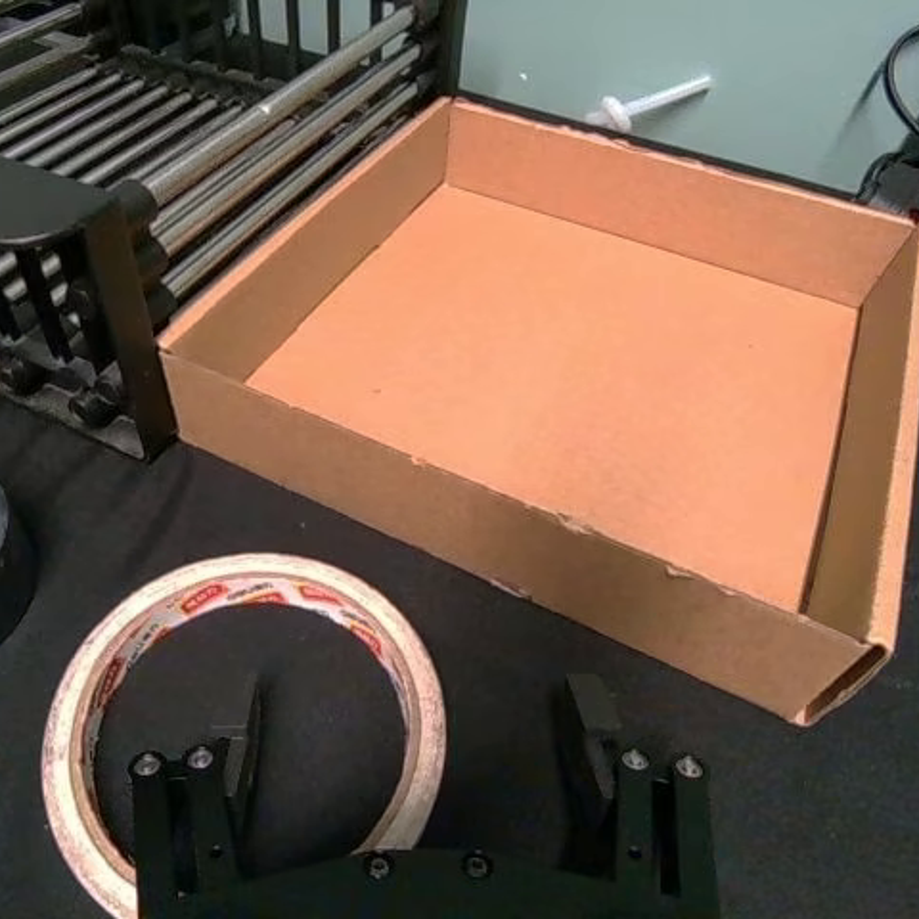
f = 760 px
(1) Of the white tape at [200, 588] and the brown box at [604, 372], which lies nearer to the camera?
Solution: The white tape
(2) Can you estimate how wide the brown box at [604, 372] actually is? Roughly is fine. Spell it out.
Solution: Twenty centimetres
